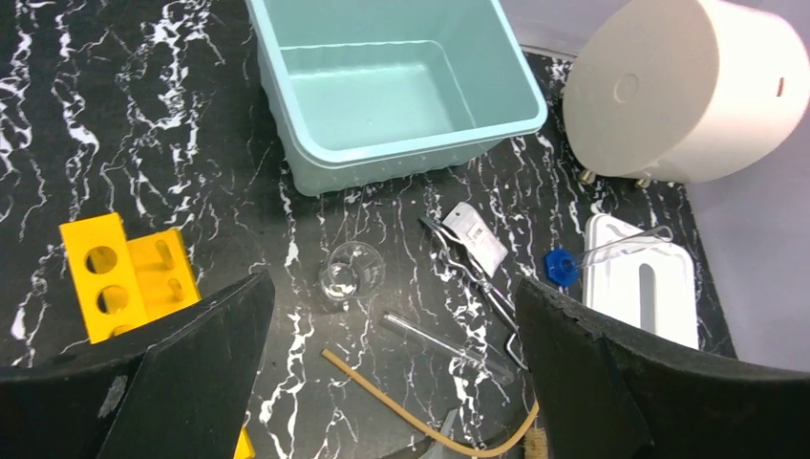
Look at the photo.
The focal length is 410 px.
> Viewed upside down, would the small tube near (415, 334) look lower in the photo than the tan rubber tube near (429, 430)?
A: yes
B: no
A
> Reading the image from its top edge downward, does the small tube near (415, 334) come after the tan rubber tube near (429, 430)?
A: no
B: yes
A
